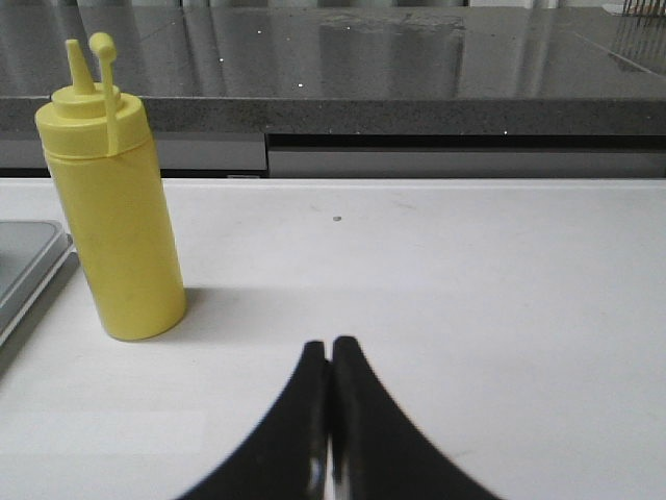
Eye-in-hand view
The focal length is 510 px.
which one closer to camera, the spot at (169, 307) or the spot at (521, 434)? Answer: spot at (521, 434)
Between the spot at (169, 307) and the spot at (516, 216), how far is it in centimetres? Answer: 34.4
depth from camera for the spot at (526, 354)
(in centimetres) Answer: 35.6
the depth at the spot at (198, 411) in centimetres? Answer: 31.9
The spot at (235, 406) nearer to the lens than the spot at (433, 129)? Answer: yes
i need the depth for the spot at (516, 216)
(in centimetres) Answer: 51.7
What's the distance between the spot at (235, 406) and the spot at (526, 354) in centimetres? Answer: 19.9
